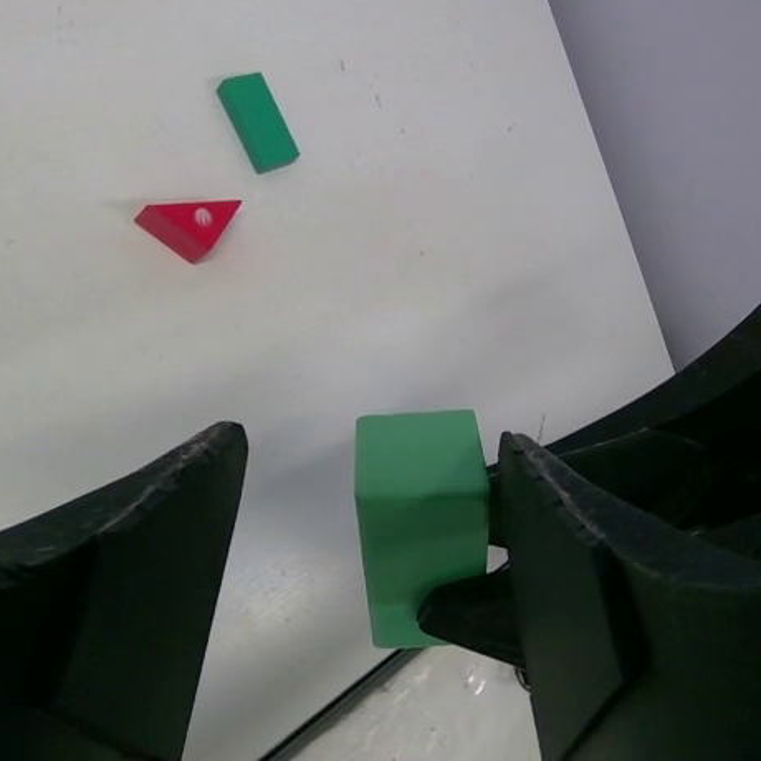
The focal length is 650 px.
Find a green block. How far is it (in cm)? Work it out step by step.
Pixel: (421, 487)
Edges: (359, 533), (487, 525)
Size in pixels = √((487 - 359)² + (533 - 525)²) = 128 px
Physical size ≈ 2.9 cm
Depth = focal length × physical size / size in pixels = 650 × 2.9 / 128 = 14.7 cm
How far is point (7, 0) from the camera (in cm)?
35.4
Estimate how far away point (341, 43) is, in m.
0.488
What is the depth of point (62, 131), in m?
0.361
